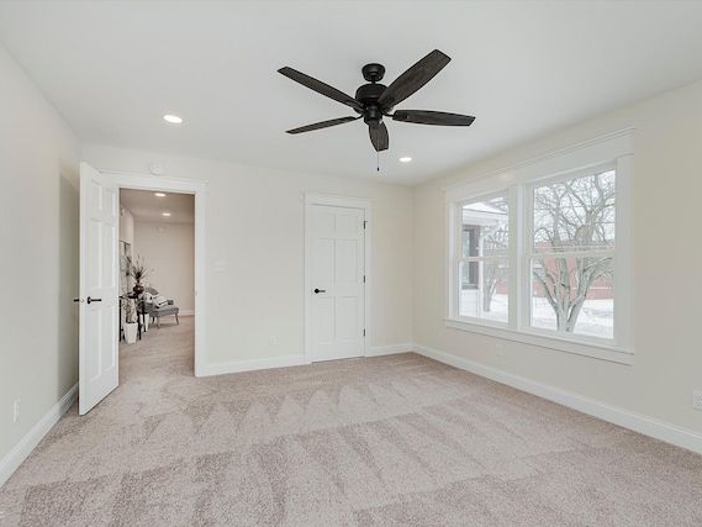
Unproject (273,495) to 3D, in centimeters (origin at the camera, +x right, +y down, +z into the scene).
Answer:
(-41, 123, 186)

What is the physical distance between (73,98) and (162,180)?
125cm

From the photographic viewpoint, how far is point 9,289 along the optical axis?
2.05 metres

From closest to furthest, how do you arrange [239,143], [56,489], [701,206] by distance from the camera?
[56,489] → [701,206] → [239,143]

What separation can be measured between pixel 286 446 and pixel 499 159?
3423 mm

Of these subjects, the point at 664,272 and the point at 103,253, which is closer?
the point at 664,272

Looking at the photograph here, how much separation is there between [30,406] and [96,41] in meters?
2.32

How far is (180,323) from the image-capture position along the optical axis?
25.2ft

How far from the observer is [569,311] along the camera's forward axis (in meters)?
3.25

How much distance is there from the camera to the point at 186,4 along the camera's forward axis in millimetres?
1669

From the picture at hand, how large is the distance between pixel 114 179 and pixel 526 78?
3.81 meters

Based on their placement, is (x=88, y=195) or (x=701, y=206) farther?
(x=88, y=195)

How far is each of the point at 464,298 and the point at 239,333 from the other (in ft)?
9.14

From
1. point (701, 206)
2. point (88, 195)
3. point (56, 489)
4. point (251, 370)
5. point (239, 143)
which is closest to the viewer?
point (56, 489)

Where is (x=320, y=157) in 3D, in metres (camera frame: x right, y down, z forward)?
(-0.34, -1.17, 3.89)

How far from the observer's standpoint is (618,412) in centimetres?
274

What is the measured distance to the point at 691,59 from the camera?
212cm

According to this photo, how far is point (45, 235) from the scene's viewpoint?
2.55 m

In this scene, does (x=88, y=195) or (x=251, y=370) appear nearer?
(x=88, y=195)

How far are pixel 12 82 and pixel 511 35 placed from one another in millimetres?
2896

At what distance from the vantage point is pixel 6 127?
79.6 inches

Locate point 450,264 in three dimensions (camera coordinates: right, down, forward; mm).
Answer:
(1280, 16, 4520)

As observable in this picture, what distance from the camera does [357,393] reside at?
3.41m
